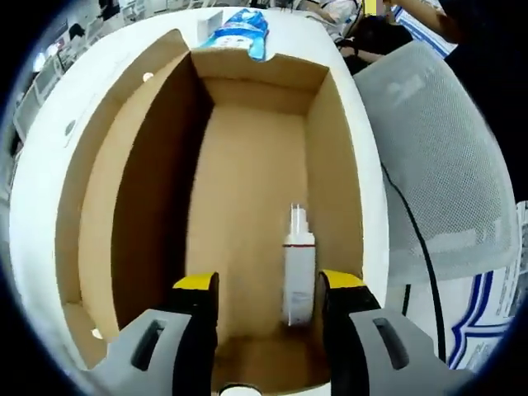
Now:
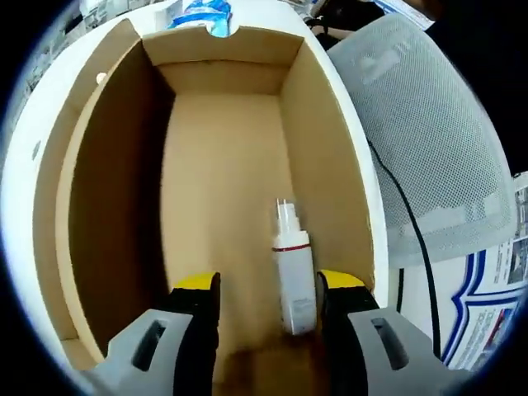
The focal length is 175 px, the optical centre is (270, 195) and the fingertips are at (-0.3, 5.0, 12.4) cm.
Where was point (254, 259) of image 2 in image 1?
[264, 255]
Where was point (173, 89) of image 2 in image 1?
[213, 100]
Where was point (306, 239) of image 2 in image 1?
[312, 240]
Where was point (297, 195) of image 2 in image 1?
[309, 203]
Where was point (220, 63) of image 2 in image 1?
[256, 83]
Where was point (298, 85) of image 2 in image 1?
[320, 110]
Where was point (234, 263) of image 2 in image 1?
[247, 259]
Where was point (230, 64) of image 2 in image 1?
[264, 85]
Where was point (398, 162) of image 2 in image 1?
[411, 185]
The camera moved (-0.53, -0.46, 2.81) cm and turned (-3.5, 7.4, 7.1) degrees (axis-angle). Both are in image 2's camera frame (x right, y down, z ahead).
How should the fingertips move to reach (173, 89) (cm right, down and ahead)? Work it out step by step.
Match in image 1: (213, 100)
Lens distortion: too large to triangulate
Depth by eye ≈ 14.6 cm
Right of the camera ≈ -10.8 cm
Down from the camera ≈ -11.9 cm
From the fingertips = (right, down, depth) − fingertips = (-10.8, -11.9, 14.6) − (-0.3, 5.0, 12.4) = (-10.5, -16.9, 2.2) cm
If I closed now, would that point be between the fingertips? no
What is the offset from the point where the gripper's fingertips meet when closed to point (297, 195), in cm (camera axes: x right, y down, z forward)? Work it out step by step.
Match in image 1: (309, 203)
Lens distortion: too large to triangulate
Depth by eye ≈ 16.0 cm
Right of the camera = (x − centre x) × depth / focal length = (297 − 270) × 16.0 / 175 = 2.5 cm
Down from the camera = (y − centre y) × depth / focal length = (195 − 195) × 16.0 / 175 = 0.0 cm
From the fingertips = (right, down, depth) − fingertips = (2.5, 0.0, 16.0) − (-0.3, 5.0, 12.4) = (2.8, -5.0, 3.6) cm
If I closed now, would that point be between the fingertips? no
